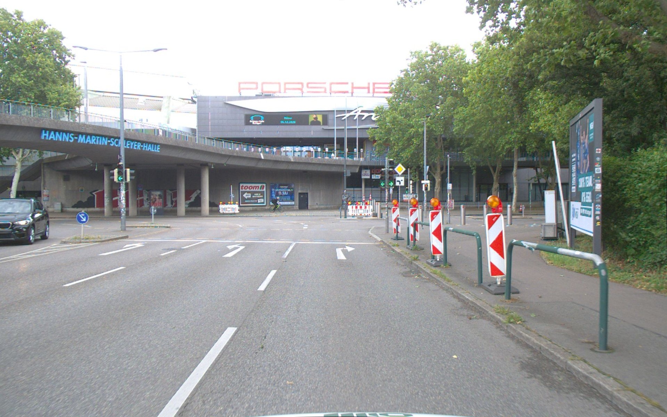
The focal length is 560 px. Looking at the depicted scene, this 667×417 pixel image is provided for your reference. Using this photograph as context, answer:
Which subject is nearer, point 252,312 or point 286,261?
point 252,312

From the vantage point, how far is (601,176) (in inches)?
524

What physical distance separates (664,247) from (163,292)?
937cm

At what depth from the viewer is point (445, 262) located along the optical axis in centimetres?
1327

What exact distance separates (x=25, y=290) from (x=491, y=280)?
7.99 m

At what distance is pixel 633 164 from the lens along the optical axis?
1206 centimetres

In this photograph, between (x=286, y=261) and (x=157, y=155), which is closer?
(x=286, y=261)

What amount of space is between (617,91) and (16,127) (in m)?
33.2

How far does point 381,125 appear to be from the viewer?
226 feet

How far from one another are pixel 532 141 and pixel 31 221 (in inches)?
1902

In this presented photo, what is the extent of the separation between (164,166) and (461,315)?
59.1 m

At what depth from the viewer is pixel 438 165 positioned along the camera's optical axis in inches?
2688

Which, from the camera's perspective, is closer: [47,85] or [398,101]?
[47,85]

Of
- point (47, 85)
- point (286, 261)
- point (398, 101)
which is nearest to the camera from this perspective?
point (286, 261)

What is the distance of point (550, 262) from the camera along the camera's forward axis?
13.2m

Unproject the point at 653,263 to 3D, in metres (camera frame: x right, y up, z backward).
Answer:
(6.17, -1.09, -11.02)

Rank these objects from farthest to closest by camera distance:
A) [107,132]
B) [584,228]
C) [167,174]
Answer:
[167,174], [107,132], [584,228]

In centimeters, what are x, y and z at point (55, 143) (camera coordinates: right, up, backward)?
(-1948, 403, -3856)

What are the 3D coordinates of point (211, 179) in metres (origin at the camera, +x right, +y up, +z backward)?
(-15.46, 2.97, -68.01)

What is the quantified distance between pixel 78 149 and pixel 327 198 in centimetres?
3833

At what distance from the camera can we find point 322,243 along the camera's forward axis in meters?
22.0

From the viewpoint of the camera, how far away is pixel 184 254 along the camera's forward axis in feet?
53.1

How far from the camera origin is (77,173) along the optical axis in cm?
6715
